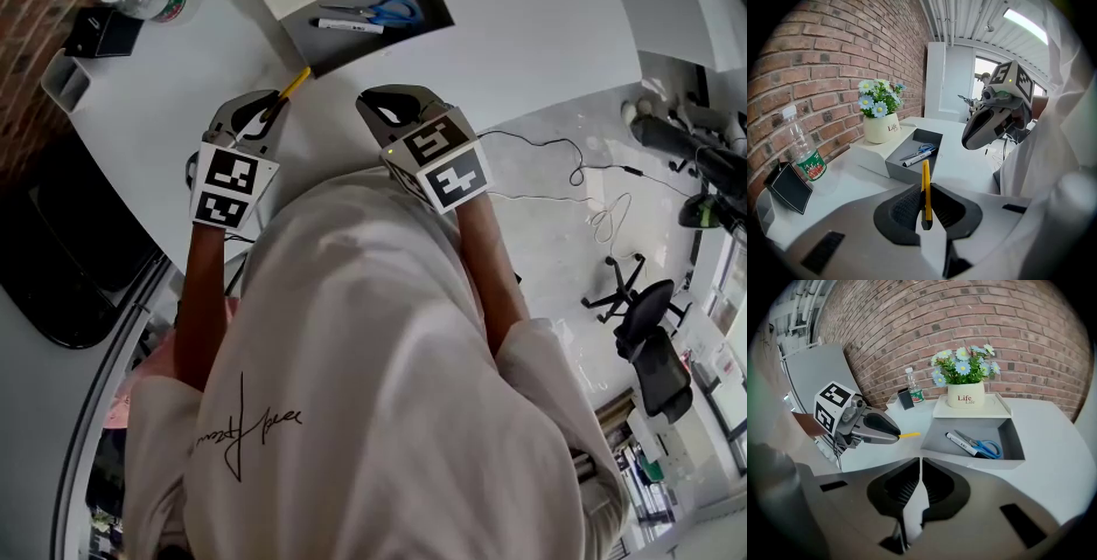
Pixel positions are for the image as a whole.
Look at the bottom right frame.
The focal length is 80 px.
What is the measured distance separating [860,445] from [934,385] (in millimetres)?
547

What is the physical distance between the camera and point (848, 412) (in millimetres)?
135

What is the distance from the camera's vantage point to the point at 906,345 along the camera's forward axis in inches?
15.25

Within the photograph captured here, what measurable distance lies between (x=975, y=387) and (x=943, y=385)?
0.309 feet

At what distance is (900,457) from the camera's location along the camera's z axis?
0.256m

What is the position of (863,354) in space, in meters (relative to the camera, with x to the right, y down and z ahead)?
(-0.495, -0.536, 0.492)

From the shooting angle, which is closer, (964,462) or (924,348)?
(964,462)

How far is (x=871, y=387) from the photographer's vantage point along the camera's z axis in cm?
69.8

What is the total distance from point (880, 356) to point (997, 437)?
2.582 ft

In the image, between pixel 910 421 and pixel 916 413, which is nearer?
pixel 910 421

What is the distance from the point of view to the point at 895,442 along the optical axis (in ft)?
0.591

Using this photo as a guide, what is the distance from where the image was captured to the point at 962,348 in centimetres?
15.7

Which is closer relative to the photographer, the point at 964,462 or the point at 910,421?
the point at 964,462

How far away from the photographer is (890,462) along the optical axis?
248mm

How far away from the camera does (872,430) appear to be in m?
0.159

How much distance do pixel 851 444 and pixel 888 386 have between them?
0.574 meters

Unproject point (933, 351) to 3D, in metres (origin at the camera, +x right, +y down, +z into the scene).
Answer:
(0.057, -0.367, 0.369)
